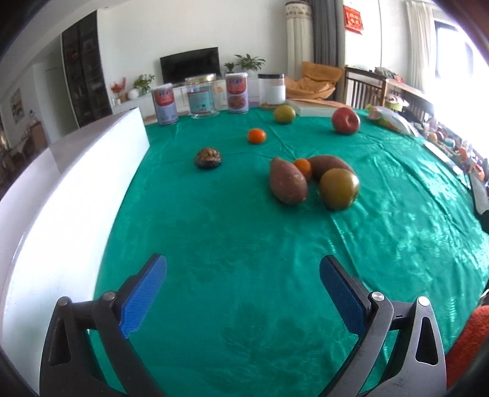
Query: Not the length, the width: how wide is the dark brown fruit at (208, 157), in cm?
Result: Just about 4.2 cm.
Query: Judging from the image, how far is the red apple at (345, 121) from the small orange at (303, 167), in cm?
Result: Somewhere around 23.2 cm.
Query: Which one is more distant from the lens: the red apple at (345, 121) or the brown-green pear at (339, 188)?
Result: It's the red apple.
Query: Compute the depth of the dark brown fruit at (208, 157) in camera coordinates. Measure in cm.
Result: I'd say 27.3 cm.
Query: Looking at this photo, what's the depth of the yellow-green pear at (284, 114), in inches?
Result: About 15.9 in from the camera.
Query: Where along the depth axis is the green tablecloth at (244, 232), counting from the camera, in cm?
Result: I'd say 19.3 cm.
